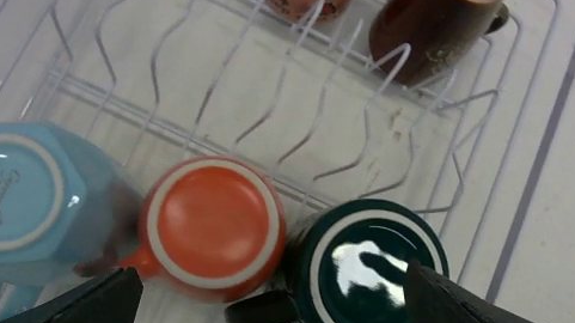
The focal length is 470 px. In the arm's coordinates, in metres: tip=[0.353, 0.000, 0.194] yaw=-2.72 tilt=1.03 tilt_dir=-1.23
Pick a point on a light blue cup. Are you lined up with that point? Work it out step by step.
Light blue cup: pixel (28, 201)
Going straight down, the gripper lands at: (248, 306)
Error right in the picture: about -0.091 m
Error up in the picture: about 0.040 m
Picture right, in the arm's axes = (cos(yaw), sin(yaw)) = (cos(-2.72), sin(-2.72)) = (-0.912, -0.409)
Picture up, in the arm's axes = (-sin(yaw), cos(yaw)) = (0.409, -0.912)
Move = error right * picture right + error up * picture up = -0.091 * (-0.912, -0.409) + 0.040 * (0.409, -0.912) = (0.099, 0.001) m
Goal = tip + move = (0.353, 0.000) + (0.099, 0.001) = (0.452, 0.001) m
Length of the move = sqrt(0.099^2 + 0.001^2) = 0.099 m
Lined up (within 0.02 m)? 0.099 >= 0.02, so no
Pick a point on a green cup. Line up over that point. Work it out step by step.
Green cup: pixel (338, 279)
Going straight down, the gripper lands at: (248, 306)
Error right in the picture: about 0.042 m
Error up in the picture: about 0.013 m
Picture right, in the arm's axes = (cos(yaw), sin(yaw)) = (cos(-2.72), sin(-2.72)) = (-0.912, -0.409)
Picture up, in the arm's axes = (-sin(yaw), cos(yaw)) = (0.409, -0.912)
Move = error right * picture right + error up * picture up = 0.042 * (-0.912, -0.409) + 0.013 * (0.409, -0.912) = (-0.033, -0.029) m
Goal = tip + move = (0.353, 0.000) + (-0.033, -0.029) = (0.320, -0.029) m
Length of the move = sqrt((-0.033)^2 + (-0.029)^2) = 0.044 m
Lined up before the move (within 0.02 m)? 0.044 >= 0.02, so no
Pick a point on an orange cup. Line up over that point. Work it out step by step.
Orange cup: pixel (210, 221)
Going straight down, the gripper lands at: (248, 306)
Error right in the picture: about -0.019 m
Error up in the picture: about 0.036 m
Picture right, in the arm's axes = (cos(yaw), sin(yaw)) = (cos(-2.72), sin(-2.72)) = (-0.912, -0.409)
Picture up, in the arm's axes = (-sin(yaw), cos(yaw)) = (0.409, -0.912)
Move = error right * picture right + error up * picture up = -0.019 * (-0.912, -0.409) + 0.036 * (0.409, -0.912) = (0.032, -0.025) m
Goal = tip + move = (0.353, 0.000) + (0.032, -0.025) = (0.385, -0.025) m
Length of the move = sqrt(0.032^2 + (-0.025)^2) = 0.041 m
Lined up before the move (within 0.02 m)? 0.041 >= 0.02, so no
